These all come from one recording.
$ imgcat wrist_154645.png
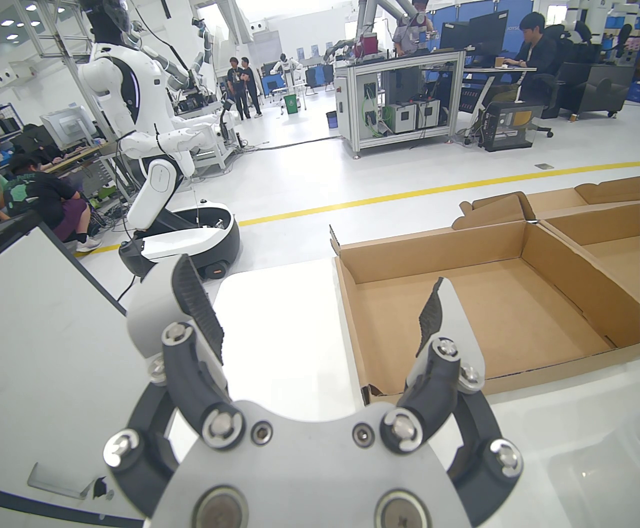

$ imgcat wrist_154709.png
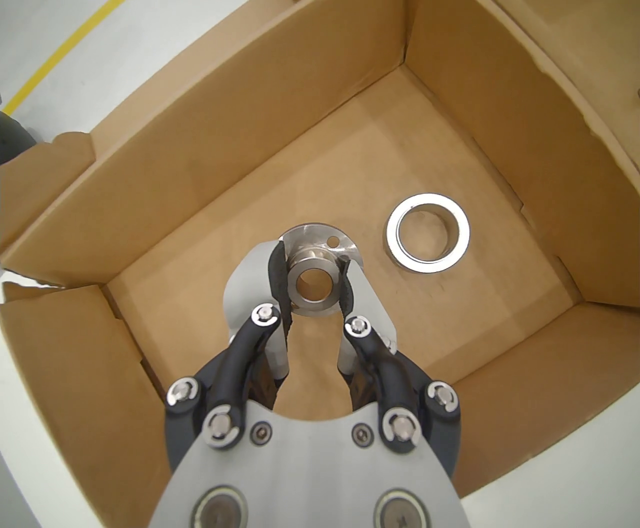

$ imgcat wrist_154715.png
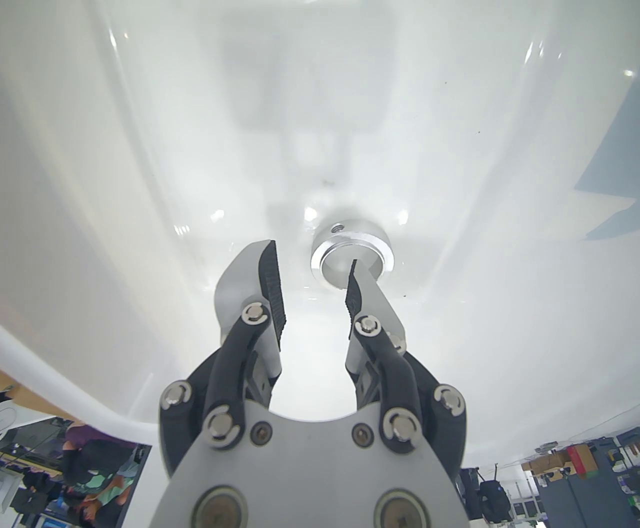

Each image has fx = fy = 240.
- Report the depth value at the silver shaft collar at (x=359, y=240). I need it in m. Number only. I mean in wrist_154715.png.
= 0.13
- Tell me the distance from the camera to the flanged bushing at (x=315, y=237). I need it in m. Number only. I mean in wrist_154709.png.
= 0.13
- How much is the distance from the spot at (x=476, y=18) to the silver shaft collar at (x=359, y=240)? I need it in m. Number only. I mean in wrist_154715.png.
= 0.10
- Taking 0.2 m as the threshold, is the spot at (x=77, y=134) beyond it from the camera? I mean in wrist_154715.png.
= No.
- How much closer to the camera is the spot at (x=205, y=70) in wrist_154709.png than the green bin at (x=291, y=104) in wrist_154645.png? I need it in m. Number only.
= 5.55
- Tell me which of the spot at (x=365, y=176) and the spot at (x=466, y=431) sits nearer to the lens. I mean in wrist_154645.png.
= spot at (x=466, y=431)
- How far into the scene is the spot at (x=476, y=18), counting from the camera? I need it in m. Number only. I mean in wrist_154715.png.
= 0.08
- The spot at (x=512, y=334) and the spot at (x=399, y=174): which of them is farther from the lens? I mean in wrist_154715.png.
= spot at (x=512, y=334)
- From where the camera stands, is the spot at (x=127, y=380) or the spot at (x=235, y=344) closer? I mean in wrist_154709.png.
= spot at (x=235, y=344)
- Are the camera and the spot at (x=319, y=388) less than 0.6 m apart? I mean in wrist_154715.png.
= Yes.
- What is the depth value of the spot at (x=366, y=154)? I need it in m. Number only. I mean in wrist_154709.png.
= 0.16
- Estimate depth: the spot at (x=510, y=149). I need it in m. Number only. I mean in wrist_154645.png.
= 2.40
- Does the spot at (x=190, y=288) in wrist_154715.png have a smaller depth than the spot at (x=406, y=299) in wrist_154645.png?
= Yes.
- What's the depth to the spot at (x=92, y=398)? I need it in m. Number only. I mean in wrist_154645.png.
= 0.43
